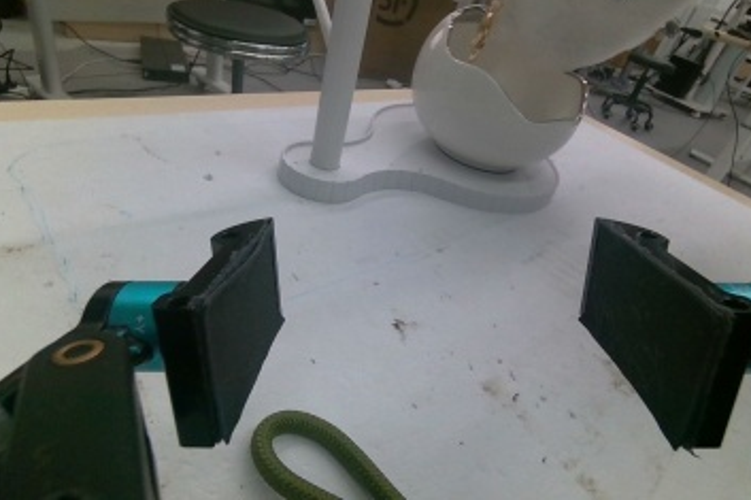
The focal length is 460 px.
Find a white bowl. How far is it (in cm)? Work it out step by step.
Pixel: (498, 124)
Edges: (422, 53), (559, 147)
Apparent span = √((559 − 422)² + (147 − 53)²) = 166 px
Physical span ≈ 12.3 cm
Distance = focal length × physical span ÷ apparent span = 460 × 12.3 ÷ 166 = 34.1 cm
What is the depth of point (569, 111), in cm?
36.3
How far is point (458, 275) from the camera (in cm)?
27.3
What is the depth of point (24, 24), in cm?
200.2
